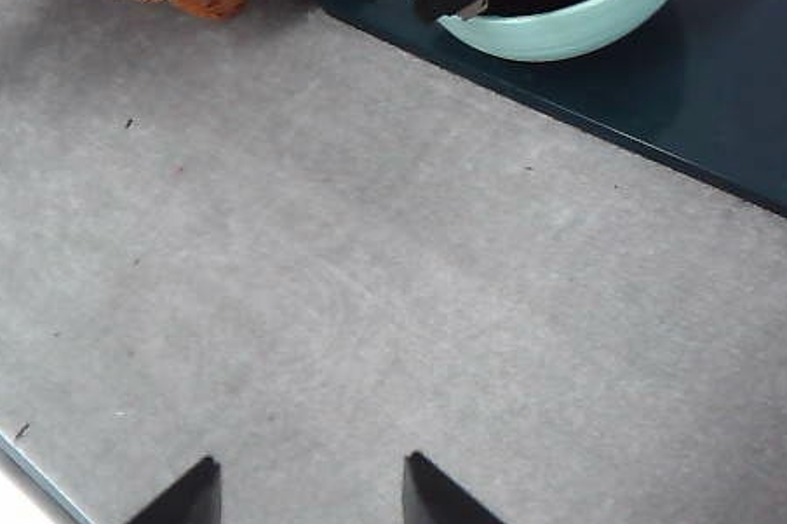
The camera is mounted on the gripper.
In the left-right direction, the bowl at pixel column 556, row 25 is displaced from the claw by 0.085m to the right.
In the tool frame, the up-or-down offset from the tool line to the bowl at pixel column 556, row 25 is 0.060m up.
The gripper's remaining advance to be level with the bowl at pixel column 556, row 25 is 0.182m.
